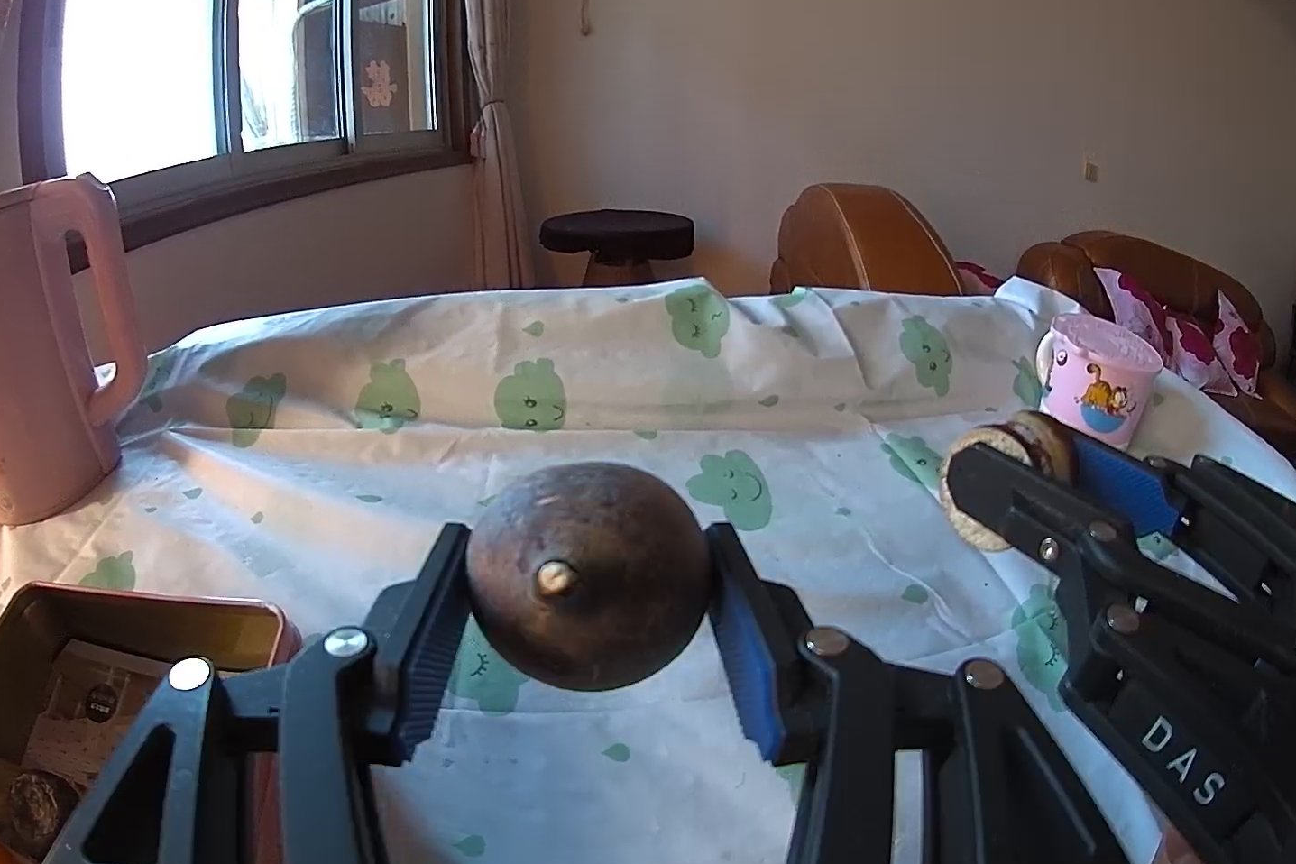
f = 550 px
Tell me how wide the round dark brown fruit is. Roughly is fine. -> Roughly 5 cm
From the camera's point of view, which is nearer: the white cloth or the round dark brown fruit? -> The round dark brown fruit
